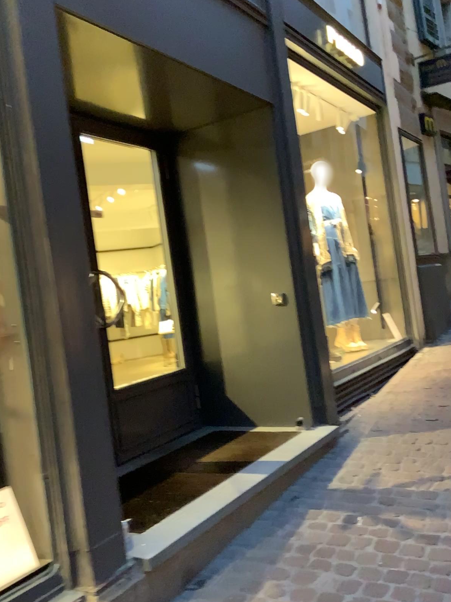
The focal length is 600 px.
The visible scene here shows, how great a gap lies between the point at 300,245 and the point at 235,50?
134cm

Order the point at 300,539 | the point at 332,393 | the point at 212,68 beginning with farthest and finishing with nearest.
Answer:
the point at 332,393 > the point at 212,68 > the point at 300,539

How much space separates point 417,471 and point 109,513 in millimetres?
1821

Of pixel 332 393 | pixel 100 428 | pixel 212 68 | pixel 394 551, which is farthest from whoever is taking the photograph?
pixel 332 393

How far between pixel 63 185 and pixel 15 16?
66 centimetres

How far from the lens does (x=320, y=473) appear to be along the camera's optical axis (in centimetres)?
352

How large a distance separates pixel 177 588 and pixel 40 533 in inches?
24.7

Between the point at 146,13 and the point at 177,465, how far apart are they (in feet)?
8.23

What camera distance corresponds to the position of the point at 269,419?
435 cm

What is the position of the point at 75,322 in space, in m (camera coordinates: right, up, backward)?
(-0.57, -0.08, -2.28)

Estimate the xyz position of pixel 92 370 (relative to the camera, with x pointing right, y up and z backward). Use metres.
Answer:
(-0.51, -0.27, -2.31)

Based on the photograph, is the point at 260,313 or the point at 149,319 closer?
the point at 260,313

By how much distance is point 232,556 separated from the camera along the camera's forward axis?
2722mm

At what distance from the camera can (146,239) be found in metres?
4.71

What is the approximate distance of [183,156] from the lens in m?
4.46

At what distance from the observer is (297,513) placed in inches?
120

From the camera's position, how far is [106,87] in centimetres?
331

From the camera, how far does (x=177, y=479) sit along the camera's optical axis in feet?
10.8

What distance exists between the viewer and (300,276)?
4.18 metres

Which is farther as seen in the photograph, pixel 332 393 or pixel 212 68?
pixel 332 393

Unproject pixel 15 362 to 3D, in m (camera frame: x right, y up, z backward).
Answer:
(-0.80, -0.23, -2.28)

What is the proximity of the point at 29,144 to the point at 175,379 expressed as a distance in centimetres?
245

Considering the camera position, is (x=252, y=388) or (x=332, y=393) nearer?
(x=252, y=388)
